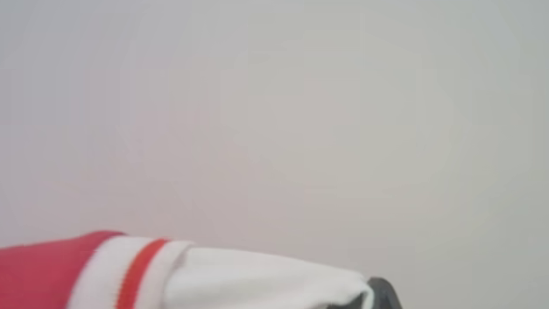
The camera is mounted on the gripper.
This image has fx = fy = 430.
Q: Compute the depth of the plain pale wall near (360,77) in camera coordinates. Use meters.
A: 0.287 meters, roughly.
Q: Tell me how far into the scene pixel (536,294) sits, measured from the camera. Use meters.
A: I'd estimate 0.268 meters.
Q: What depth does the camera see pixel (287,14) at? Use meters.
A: Estimated at 0.293 meters.
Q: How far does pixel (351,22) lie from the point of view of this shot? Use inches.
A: Maybe 11.3 inches.
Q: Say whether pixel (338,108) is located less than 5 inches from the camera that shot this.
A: nope
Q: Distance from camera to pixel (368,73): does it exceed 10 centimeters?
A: yep
